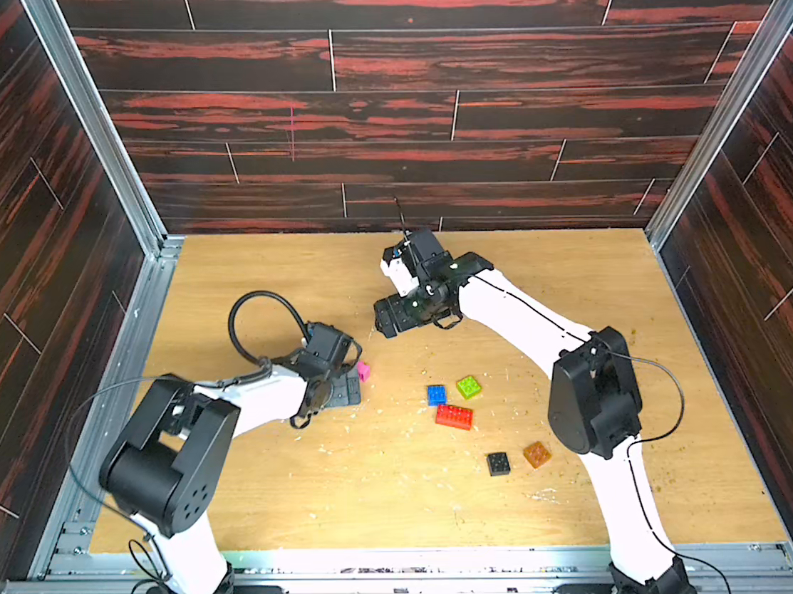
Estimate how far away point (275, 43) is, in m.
0.882
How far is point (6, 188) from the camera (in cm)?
77.6
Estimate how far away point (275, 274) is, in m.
1.178
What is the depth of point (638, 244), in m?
1.218
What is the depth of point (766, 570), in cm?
82.6
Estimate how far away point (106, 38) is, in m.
0.886
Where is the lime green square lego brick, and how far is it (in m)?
(467, 386), 0.969 m
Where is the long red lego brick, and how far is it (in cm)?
(452, 416), 93.3 cm
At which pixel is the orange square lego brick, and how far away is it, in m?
(535, 454), 0.890 m
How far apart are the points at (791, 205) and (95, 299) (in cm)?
124.1
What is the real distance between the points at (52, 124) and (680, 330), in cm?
124.4
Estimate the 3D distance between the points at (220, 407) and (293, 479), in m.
0.432
